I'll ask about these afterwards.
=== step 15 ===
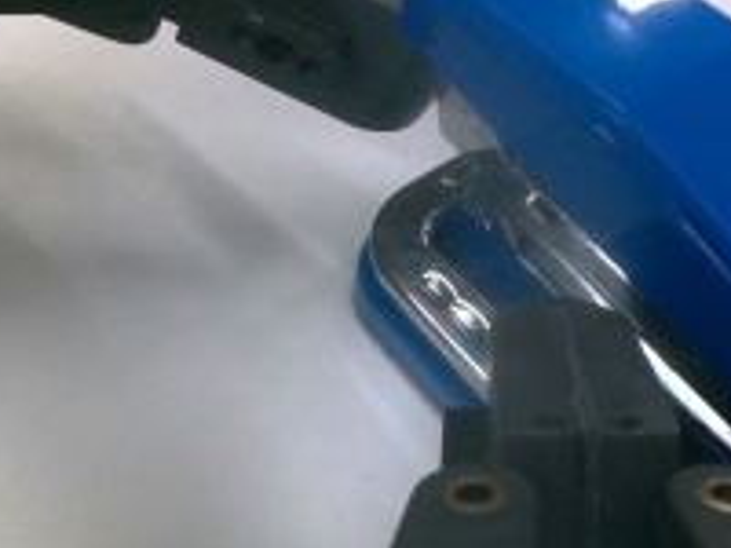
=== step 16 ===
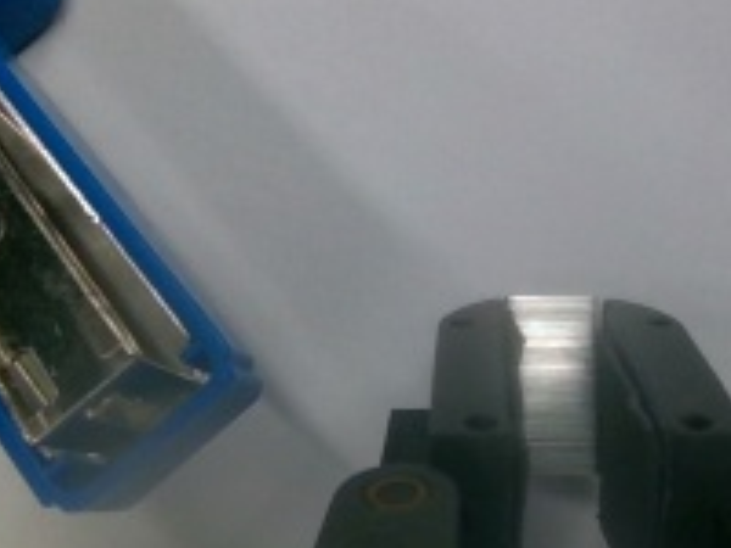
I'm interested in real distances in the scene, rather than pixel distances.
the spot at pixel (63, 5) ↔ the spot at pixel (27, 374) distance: 3.3in
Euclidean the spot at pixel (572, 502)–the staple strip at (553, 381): 1.0in
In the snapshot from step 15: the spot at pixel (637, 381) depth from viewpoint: 2.7in
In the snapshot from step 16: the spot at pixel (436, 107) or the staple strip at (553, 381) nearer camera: The staple strip at (553, 381)
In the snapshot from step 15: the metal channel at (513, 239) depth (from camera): 4.5in
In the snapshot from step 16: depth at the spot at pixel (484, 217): 4.8in
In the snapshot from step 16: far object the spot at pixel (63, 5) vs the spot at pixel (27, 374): The spot at pixel (63, 5)
